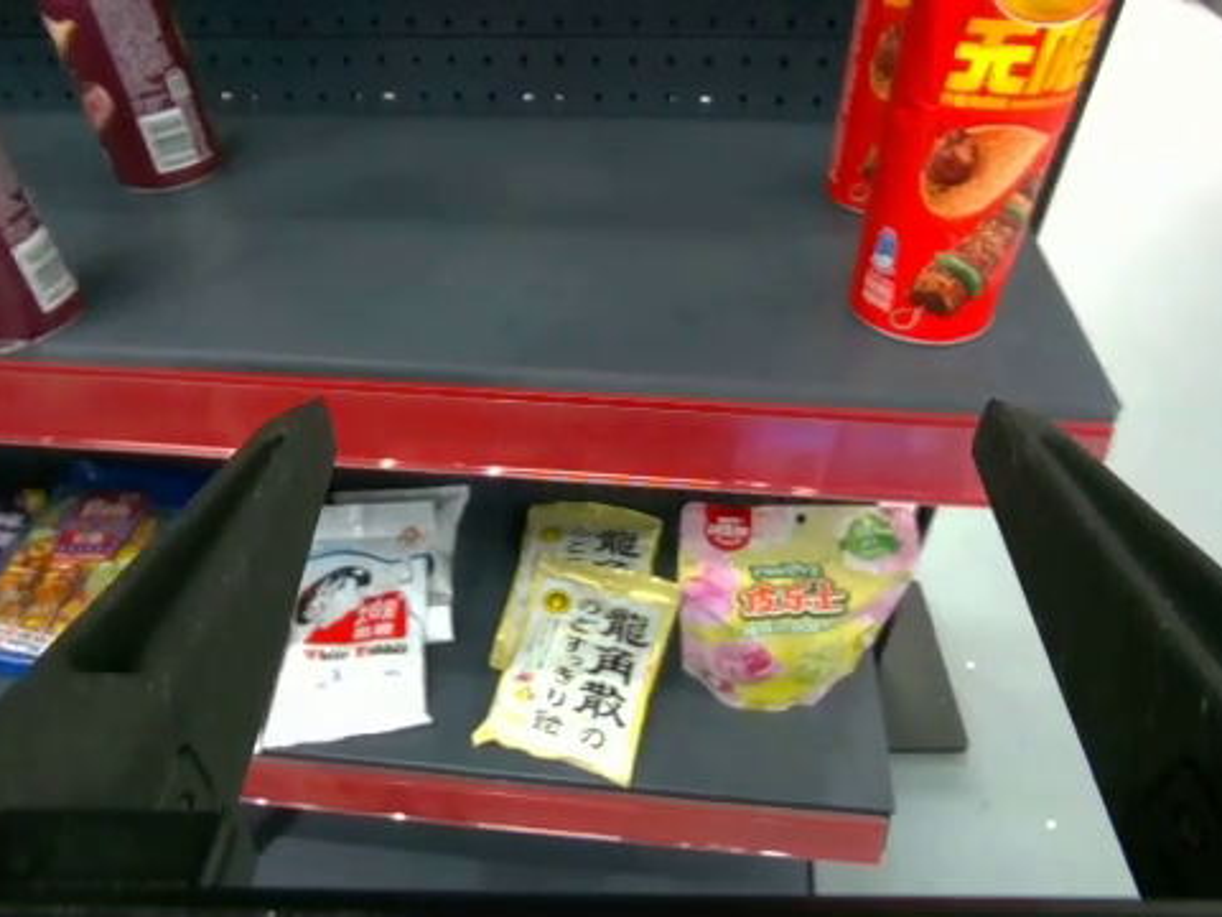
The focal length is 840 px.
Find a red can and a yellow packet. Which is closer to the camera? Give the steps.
Red can: at (869, 42), depth ~ 42.3 cm
Yellow packet: at (579, 676), depth ~ 73.4 cm
Comparison: 42.3 < 73.4
Answer: red can
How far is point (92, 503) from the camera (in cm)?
85.8
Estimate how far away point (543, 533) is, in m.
0.840
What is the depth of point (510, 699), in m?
0.718
